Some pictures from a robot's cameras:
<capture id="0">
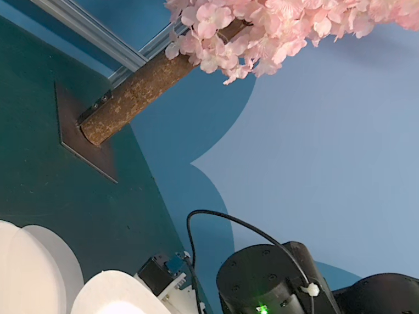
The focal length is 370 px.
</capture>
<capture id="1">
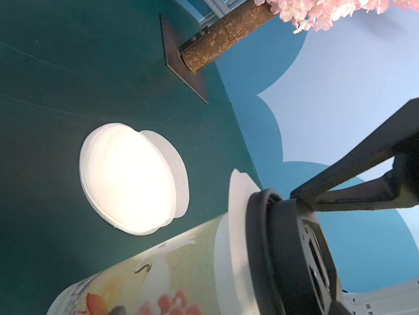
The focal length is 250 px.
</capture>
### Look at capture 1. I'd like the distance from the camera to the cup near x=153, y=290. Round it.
Around 13 centimeters

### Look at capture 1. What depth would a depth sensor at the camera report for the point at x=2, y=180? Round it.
Around 19 centimeters

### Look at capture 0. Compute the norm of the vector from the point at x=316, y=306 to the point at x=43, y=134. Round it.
Around 38 centimeters

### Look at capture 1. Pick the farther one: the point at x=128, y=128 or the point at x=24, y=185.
The point at x=128, y=128

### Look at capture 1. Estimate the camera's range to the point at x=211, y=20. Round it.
Around 72 centimeters

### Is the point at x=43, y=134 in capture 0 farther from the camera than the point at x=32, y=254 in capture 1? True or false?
True

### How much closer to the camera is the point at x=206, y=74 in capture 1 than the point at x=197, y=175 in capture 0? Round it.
19 centimeters

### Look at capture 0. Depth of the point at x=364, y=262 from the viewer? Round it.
Around 75 centimeters

